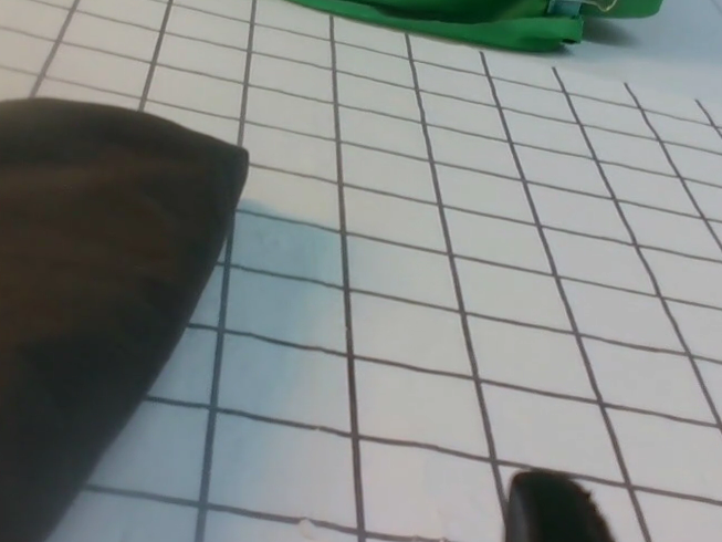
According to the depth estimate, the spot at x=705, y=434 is 14.7in from the camera.
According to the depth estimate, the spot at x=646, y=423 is 14.5in from the camera.
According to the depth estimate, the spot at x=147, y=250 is 12.4in from the camera.
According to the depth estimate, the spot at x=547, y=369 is 15.0in from the camera.
